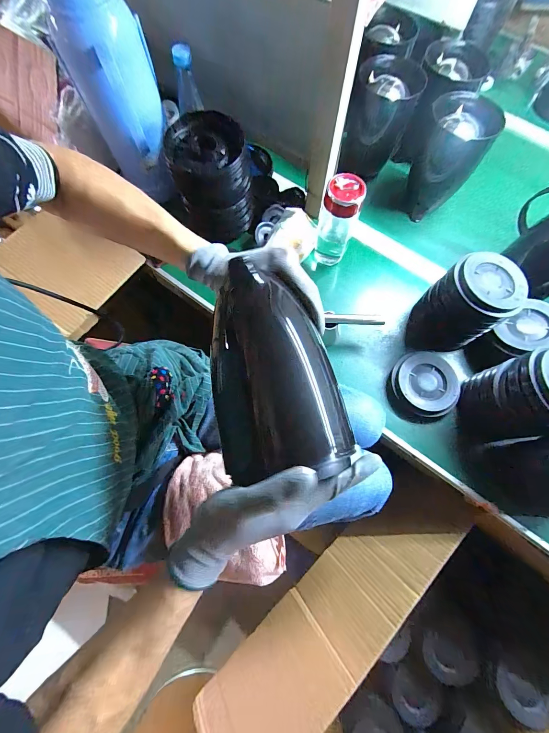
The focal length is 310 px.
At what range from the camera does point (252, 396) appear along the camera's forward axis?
1.242 ft

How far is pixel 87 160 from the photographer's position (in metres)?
0.328

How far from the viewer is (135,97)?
1.600 feet

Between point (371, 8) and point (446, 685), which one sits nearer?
point (371, 8)

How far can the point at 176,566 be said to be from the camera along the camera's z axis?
0.258 metres

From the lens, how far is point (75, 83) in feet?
1.693

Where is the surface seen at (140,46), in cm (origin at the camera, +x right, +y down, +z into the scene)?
(-20.8, -49.4, 47.4)

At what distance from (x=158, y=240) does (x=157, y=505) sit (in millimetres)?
381

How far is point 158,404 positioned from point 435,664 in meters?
0.800

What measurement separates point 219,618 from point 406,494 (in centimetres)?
85.9

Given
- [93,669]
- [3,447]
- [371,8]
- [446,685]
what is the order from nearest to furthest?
[3,447] < [93,669] < [371,8] < [446,685]

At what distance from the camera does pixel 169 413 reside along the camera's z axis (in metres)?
0.459

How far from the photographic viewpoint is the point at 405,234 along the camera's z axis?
2.377 ft

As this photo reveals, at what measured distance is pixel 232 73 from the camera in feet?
2.156

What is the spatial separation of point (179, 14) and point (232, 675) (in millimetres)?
1257

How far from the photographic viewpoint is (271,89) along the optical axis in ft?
2.197

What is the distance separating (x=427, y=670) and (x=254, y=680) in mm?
386

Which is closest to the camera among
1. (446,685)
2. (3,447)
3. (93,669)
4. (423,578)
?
(3,447)

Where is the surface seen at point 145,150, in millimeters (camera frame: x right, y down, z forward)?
(-240, -400, 570)

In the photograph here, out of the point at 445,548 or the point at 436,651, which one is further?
the point at 436,651

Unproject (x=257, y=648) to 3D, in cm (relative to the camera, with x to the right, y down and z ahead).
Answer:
(-3.2, 54.1, 59.0)

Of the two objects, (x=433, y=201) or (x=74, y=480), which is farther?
(x=433, y=201)

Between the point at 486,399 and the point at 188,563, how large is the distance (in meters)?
0.530
